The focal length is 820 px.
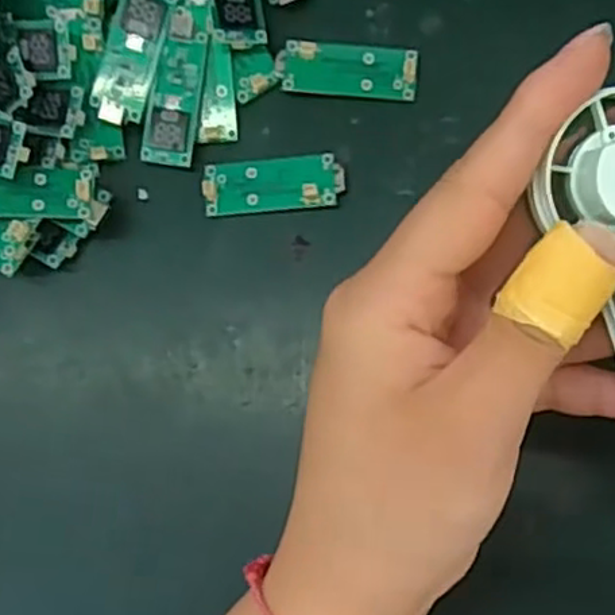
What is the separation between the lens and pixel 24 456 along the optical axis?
0.31 meters

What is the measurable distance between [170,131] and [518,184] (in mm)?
167

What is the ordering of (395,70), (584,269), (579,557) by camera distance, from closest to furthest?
1. (584,269)
2. (579,557)
3. (395,70)

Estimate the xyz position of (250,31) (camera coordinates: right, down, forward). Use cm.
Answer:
(-1.9, -9.7, 31.0)

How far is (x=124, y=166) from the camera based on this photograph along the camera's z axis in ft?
1.05

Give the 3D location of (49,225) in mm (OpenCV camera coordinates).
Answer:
(-91, -28, 311)

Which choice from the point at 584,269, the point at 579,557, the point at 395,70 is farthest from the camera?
the point at 395,70

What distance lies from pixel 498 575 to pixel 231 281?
14.1 centimetres

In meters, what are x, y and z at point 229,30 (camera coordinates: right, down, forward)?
(-0.026, -0.096, 0.308)

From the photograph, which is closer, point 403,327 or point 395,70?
point 403,327

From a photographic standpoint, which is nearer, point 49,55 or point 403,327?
point 403,327

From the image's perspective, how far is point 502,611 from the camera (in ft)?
0.87

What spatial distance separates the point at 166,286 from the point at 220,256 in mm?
23

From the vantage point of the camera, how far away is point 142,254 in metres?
0.32

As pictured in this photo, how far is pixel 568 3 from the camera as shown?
30.3 centimetres

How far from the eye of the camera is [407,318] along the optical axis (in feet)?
0.60

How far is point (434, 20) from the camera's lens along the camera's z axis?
31.1cm

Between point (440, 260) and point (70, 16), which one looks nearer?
point (440, 260)

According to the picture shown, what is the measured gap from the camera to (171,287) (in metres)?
0.31

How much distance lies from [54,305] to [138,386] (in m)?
0.04

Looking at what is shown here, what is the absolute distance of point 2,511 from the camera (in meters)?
0.30

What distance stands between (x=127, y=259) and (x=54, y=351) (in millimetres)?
43

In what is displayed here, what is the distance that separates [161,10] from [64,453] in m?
0.16
